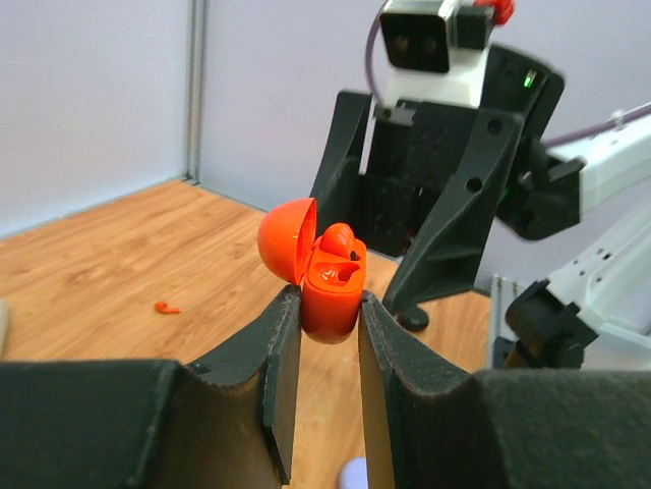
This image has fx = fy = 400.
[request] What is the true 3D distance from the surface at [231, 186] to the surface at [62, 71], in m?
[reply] It comes to 0.409 m.
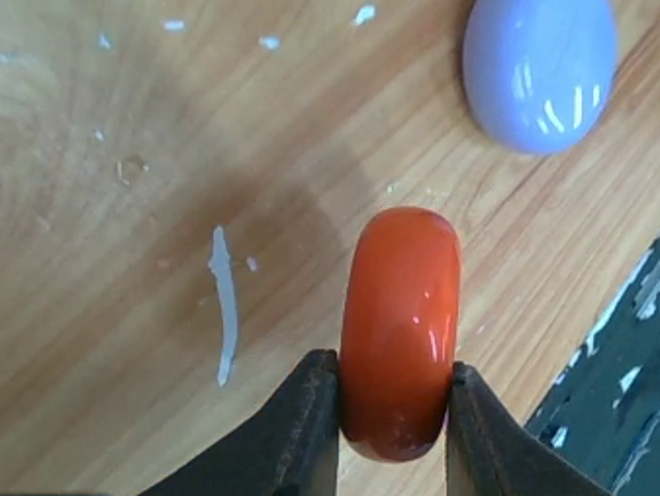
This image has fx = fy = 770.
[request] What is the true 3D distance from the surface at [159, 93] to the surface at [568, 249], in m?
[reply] It comes to 0.144 m.
